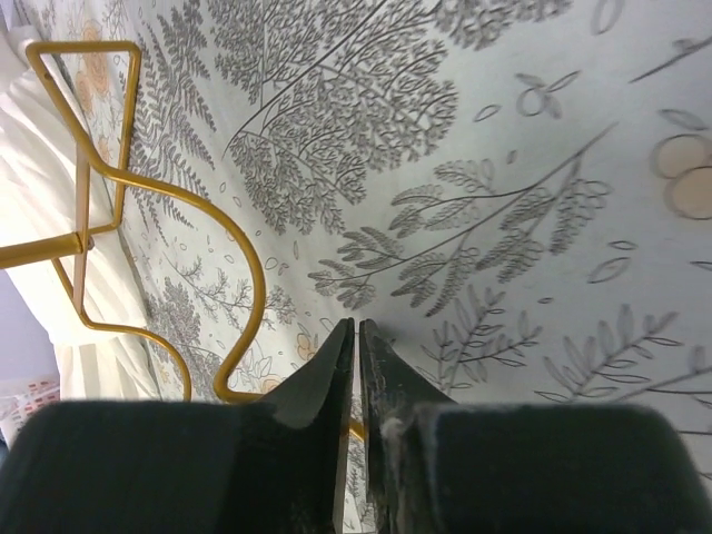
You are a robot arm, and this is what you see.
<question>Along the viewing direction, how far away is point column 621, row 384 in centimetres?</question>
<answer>Roughly 9.7 cm.</answer>
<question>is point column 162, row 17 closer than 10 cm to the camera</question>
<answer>nope</answer>
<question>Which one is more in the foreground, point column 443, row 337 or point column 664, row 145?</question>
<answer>The nearer one is point column 664, row 145.</answer>
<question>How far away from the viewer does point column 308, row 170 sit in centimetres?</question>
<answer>15.2 cm from the camera.</answer>
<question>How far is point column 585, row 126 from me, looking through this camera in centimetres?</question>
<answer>It's roughly 8.8 cm from the lens.</answer>
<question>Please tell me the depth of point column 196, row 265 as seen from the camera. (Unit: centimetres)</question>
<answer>About 24.2 cm.</answer>
